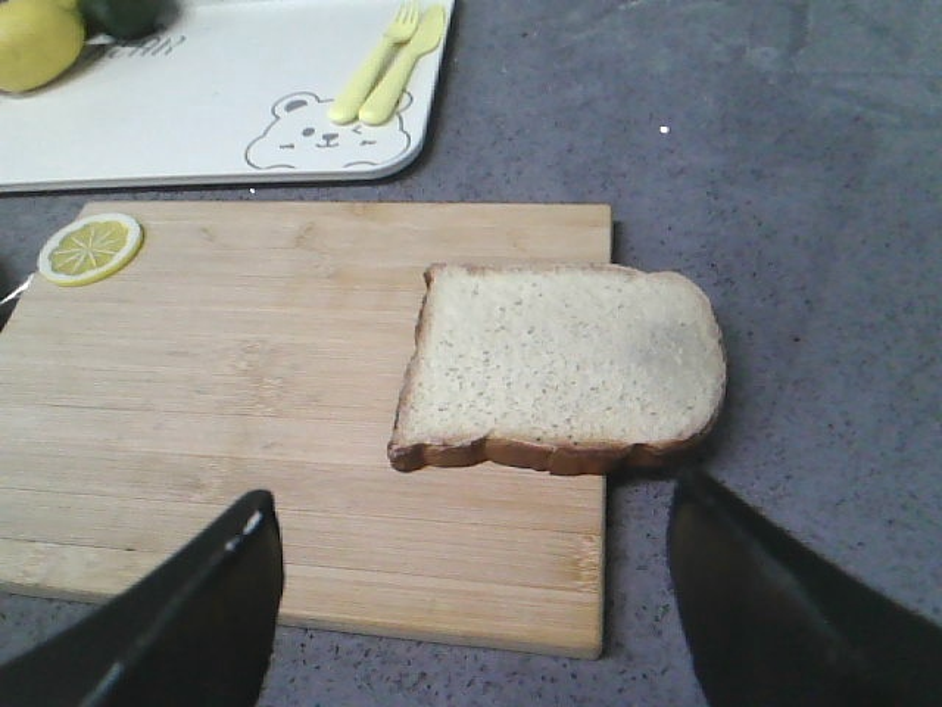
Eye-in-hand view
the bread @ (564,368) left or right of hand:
right
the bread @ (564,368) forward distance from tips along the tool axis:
19.1 cm
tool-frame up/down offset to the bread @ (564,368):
down: 5.2 cm
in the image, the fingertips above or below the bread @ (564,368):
below
